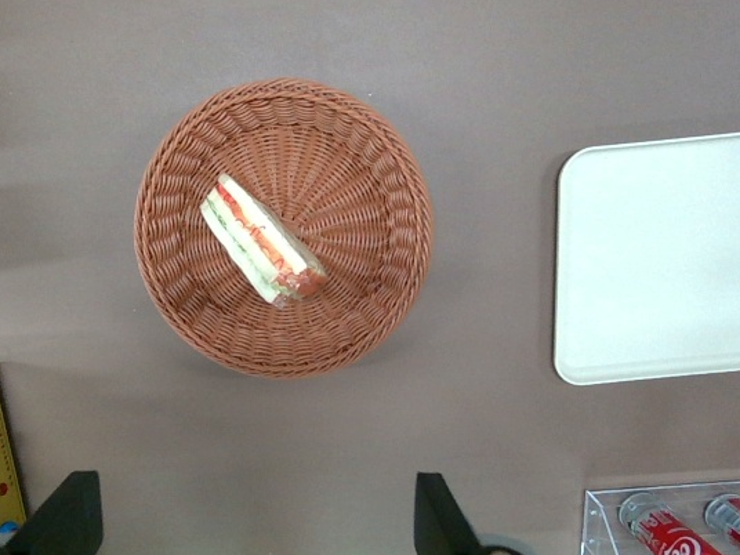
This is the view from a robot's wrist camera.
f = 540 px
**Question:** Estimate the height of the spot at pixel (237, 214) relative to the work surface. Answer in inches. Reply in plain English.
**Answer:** Relative to the work surface, the height of the spot at pixel (237, 214) is 2.7 inches.

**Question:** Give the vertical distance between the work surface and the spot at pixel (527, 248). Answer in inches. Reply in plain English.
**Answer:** Relative to the work surface, the height of the spot at pixel (527, 248) is 0.0 inches.

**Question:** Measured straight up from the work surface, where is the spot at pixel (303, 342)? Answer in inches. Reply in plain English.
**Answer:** Measured up from the work surface, the spot at pixel (303, 342) is at 1.0 inches.

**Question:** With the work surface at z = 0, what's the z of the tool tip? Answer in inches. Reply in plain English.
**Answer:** The tool tip's height over the work surface is 17.2 inches.

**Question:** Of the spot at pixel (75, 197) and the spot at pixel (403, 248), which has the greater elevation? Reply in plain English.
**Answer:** The one that's higher is the spot at pixel (403, 248).

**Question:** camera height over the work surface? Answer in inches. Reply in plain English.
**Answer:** The lens's height over the work surface is 22.9 inches.

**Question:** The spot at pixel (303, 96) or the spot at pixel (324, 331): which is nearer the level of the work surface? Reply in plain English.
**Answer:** Of the spot at pixel (303, 96) and the spot at pixel (324, 331), the spot at pixel (324, 331) is lower.

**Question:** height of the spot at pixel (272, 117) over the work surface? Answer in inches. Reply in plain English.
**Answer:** Measured up from the work surface, the spot at pixel (272, 117) is at 1.0 inches.

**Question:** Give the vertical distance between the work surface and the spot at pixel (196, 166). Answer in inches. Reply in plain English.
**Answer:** Measured up from the work surface, the spot at pixel (196, 166) is at 0.7 inches.

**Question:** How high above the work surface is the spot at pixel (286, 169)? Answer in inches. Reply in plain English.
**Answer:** The spot at pixel (286, 169) is 0.8 inches above the work surface.

